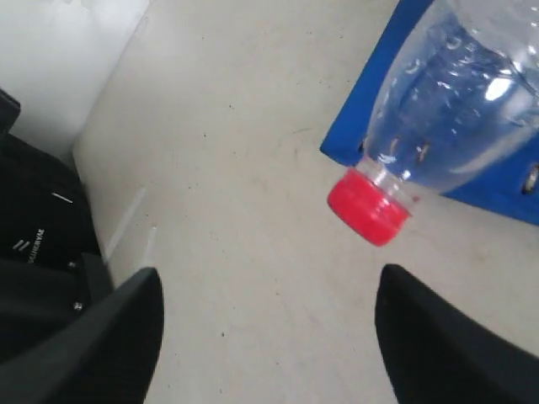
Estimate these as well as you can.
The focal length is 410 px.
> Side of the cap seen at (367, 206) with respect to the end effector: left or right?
That's right.
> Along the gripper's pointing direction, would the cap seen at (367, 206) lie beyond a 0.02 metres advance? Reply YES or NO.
YES
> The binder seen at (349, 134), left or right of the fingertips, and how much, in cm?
Close to 5.2 centimetres to the right.
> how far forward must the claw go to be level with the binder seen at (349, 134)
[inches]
That'd be 5.8 inches.
